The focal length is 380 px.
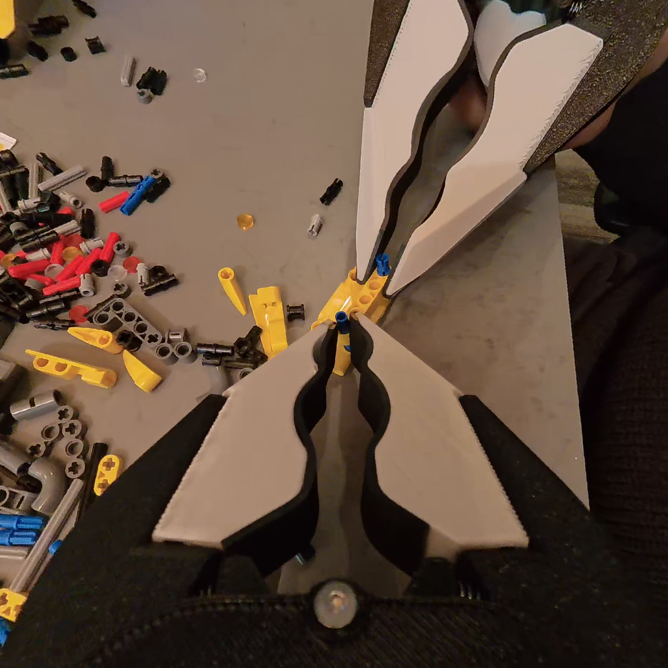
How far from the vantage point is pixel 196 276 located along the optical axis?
18.8 cm

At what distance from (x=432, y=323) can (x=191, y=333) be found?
0.113 m

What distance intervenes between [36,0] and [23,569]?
0.341 meters

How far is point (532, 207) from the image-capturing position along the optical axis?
0.212 metres

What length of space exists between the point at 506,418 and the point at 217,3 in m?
0.322

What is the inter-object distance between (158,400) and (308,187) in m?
0.134

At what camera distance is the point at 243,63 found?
254mm

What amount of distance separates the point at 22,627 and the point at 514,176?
6.57 inches

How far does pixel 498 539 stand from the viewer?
61mm

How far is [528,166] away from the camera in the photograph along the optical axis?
0.133m

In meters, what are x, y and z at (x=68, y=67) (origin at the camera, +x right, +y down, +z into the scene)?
(-0.158, -0.158, 0.247)

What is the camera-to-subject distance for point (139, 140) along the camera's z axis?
224 millimetres

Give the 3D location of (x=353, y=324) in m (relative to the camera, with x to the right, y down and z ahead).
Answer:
(0.007, -0.003, 0.129)

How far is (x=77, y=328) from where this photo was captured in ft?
0.552

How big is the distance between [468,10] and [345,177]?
0.087m

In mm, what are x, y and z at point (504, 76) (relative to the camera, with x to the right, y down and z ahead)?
(58, -85, 133)

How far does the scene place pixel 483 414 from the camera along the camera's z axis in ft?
0.291

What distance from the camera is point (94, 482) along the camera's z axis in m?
0.144
